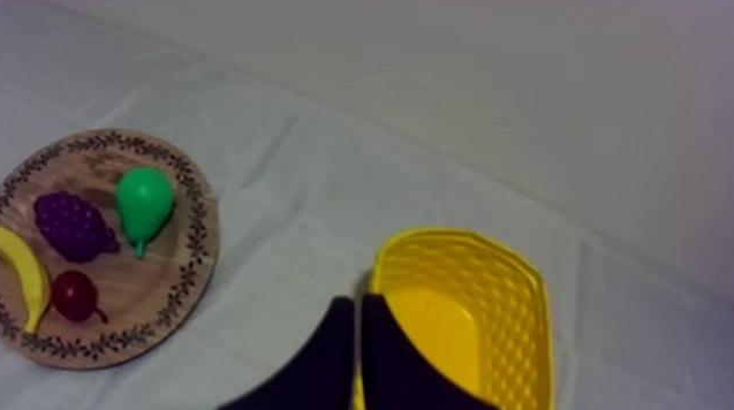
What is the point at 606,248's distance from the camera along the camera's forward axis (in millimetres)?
608

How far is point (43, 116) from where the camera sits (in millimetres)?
492

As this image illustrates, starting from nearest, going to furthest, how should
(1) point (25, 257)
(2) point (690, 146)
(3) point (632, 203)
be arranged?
(1) point (25, 257)
(2) point (690, 146)
(3) point (632, 203)

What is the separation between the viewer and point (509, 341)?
0.433 m

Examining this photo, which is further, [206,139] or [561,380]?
[206,139]

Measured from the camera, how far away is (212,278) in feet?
1.442

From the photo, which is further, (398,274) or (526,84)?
(526,84)

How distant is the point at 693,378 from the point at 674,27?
50.2 centimetres

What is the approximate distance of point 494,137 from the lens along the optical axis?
592 millimetres

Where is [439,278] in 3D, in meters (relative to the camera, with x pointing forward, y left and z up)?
(0.478, -0.078, -0.079)

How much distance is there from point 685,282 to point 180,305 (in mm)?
753

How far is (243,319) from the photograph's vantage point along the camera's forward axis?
42.3 cm

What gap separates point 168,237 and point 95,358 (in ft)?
0.506

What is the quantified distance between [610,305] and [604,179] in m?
0.180

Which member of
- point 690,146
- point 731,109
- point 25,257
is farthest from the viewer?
point 690,146

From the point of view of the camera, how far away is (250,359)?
0.401 meters

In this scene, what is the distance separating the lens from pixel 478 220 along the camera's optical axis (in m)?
0.574

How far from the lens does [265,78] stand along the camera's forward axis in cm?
62.9

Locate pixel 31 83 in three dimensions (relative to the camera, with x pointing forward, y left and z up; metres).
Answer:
(0.519, 0.506, 0.183)

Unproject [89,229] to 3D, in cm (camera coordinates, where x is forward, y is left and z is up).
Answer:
(38.6, 27.8, -2.5)

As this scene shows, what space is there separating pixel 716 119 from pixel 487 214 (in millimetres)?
357

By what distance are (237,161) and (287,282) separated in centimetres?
17.1

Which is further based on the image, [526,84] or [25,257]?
[526,84]
